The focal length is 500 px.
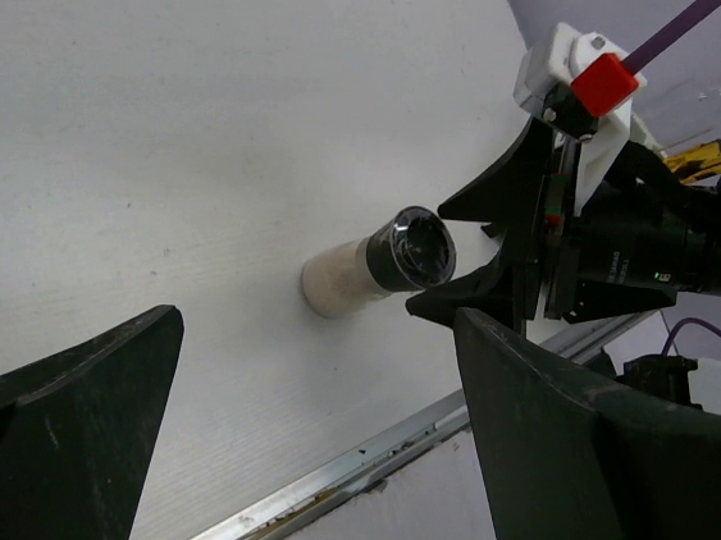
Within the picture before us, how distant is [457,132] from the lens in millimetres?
638

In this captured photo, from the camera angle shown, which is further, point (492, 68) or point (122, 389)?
point (492, 68)

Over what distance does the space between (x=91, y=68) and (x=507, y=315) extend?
1.181ft

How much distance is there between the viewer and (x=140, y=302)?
0.361 m

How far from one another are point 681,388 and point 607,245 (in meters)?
0.333

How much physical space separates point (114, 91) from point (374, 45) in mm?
315

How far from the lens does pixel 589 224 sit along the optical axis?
0.268 m

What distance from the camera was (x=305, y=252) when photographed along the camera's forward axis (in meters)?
0.458

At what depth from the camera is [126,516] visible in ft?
0.362

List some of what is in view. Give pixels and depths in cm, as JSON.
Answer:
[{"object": "jar", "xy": [377, 264], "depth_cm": 36.6}, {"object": "metal rail", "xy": [318, 485], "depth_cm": 41.5}]

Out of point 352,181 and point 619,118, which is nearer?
point 619,118

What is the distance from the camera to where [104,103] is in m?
0.380

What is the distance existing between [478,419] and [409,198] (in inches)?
17.41

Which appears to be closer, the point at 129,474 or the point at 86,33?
the point at 129,474

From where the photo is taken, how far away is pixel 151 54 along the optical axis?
414mm

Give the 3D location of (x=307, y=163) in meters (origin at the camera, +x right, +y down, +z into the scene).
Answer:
(-0.051, -0.104, 0.485)

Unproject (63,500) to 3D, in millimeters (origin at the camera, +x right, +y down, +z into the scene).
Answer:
(-52, 40, 84)

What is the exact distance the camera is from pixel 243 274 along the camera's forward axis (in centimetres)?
41.7
